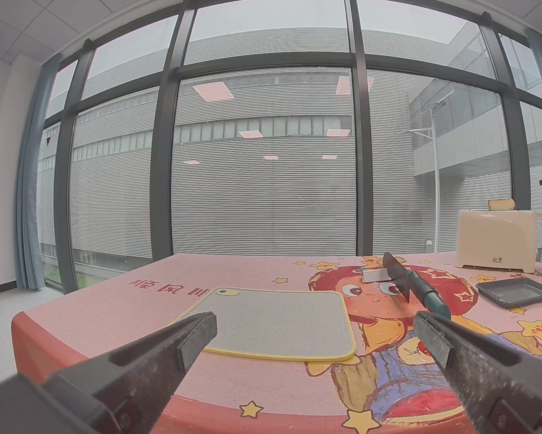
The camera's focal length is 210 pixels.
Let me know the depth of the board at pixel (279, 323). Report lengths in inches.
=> 11.9 in
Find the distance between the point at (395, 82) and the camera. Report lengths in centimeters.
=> 125.3 cm
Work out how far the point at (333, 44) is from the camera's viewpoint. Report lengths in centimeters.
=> 131.3 cm
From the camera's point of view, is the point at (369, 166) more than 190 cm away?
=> No
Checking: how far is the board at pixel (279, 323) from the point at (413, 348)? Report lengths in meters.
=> 0.188 m
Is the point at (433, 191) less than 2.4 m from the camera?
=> Yes
